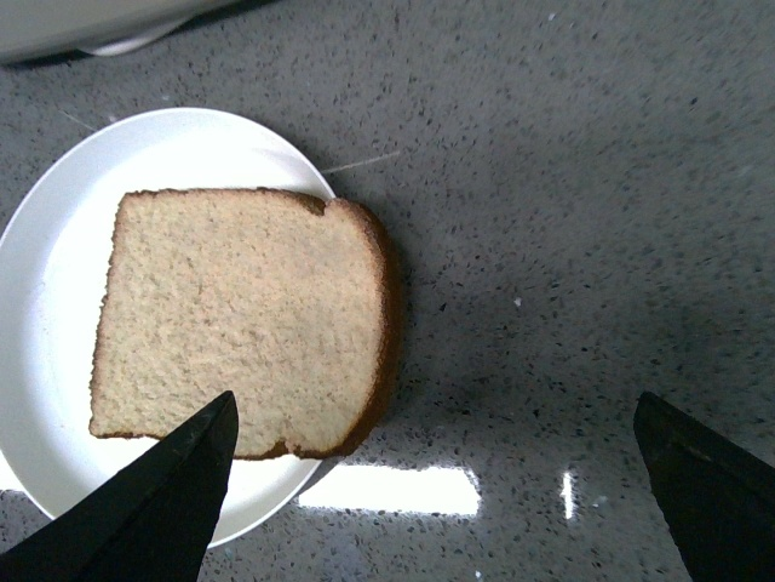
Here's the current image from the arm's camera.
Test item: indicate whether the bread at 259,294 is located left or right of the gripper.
left

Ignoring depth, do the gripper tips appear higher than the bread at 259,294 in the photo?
no

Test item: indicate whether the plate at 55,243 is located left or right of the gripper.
left

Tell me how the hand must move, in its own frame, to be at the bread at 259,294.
left by 57 mm, down by 20 mm, forward by 82 mm

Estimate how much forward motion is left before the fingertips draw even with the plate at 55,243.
135 mm

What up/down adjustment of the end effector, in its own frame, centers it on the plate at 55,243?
down by 23 mm

